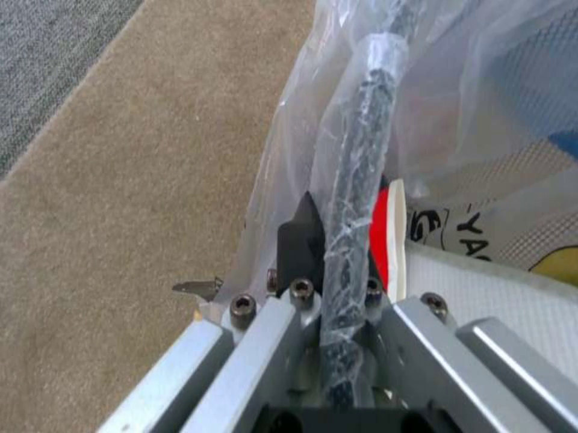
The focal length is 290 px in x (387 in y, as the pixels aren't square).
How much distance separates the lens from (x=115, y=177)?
0.371 m

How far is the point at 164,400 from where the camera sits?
0.066 metres

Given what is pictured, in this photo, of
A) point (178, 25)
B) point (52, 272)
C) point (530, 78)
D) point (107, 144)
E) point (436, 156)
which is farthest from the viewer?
point (178, 25)

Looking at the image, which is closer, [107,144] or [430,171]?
[430,171]

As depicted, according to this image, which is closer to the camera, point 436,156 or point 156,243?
point 436,156

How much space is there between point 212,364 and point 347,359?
0.042 meters

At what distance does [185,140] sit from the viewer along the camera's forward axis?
1.328 ft

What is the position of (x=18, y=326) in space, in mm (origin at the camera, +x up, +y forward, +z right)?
(-90, 316, -293)

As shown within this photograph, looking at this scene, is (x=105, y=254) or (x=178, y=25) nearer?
(x=105, y=254)

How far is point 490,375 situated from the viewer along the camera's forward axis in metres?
0.069

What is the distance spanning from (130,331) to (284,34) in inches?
16.81

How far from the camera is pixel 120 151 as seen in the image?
1.248 feet

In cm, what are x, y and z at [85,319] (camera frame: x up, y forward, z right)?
(-8.7, 32.8, -22.9)

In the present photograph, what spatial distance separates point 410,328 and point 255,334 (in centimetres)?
4.4

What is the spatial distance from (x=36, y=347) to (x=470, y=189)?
0.441 meters

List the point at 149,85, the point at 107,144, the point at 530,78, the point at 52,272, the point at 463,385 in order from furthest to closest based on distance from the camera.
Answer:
the point at 149,85, the point at 107,144, the point at 52,272, the point at 530,78, the point at 463,385

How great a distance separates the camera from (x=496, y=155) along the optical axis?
0.209 meters

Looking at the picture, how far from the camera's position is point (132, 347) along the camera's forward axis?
33.3 cm

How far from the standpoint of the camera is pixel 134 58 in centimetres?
43.4

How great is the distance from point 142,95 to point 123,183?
0.346 feet

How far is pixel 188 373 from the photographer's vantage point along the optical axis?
7.3 centimetres

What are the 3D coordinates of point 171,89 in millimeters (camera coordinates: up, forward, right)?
(139, 430, -171)

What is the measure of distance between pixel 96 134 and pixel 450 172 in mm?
411
